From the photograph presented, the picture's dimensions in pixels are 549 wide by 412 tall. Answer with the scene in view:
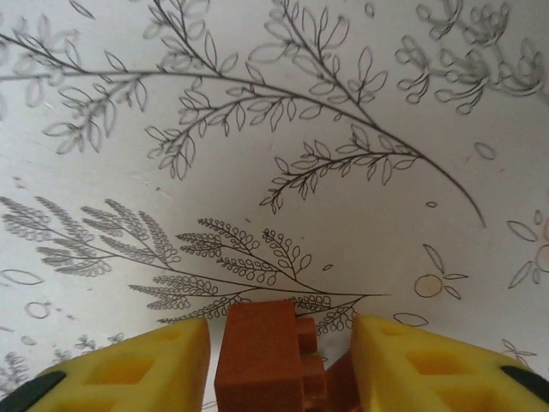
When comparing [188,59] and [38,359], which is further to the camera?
[38,359]

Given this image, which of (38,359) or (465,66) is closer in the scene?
(465,66)

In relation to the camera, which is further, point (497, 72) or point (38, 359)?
point (38, 359)

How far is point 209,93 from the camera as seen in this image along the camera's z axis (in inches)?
3.32

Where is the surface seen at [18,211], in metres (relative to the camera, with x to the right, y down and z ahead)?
(-0.071, 0.002, 0.091)

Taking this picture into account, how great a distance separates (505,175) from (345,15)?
0.061 metres

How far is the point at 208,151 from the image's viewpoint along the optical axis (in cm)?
8.8

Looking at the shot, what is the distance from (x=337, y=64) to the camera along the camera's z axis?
0.273 feet

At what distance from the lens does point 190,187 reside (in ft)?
0.297

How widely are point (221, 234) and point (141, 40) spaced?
0.053 m

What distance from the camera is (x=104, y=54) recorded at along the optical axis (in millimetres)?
81

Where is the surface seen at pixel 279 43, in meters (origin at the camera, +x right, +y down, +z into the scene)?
(0.001, -0.040, 0.081)

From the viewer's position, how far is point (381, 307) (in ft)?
0.335

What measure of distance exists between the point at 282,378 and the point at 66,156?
0.254 ft

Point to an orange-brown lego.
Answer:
(262, 360)

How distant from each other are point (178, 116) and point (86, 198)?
3.5 cm

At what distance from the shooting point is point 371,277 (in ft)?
0.326

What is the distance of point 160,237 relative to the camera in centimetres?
9.4
